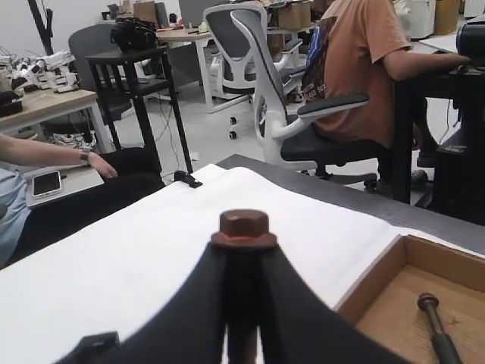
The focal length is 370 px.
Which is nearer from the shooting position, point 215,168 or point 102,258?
point 102,258

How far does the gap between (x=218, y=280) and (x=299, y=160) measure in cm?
149.7

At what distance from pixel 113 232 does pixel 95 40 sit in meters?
2.251

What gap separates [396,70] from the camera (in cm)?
127.2

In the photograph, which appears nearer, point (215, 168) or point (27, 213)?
point (215, 168)

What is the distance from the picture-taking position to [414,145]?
5.066ft

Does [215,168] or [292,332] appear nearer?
[292,332]

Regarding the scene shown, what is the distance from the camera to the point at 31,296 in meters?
0.506

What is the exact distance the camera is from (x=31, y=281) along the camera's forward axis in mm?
534

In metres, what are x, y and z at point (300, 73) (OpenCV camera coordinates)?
(0.313, -0.492, 1.982)

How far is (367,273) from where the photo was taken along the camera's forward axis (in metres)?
0.401

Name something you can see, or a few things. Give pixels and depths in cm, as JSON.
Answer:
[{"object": "copper-coloured bolt", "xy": [243, 228], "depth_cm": 10.8}]

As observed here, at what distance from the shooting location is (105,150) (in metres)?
1.812

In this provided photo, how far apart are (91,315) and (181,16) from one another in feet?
12.804

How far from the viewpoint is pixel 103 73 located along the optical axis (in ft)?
6.913

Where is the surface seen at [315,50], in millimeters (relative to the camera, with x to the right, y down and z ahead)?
(290, -452, 1463)

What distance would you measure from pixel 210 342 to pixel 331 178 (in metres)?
1.884

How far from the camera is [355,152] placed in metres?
1.538
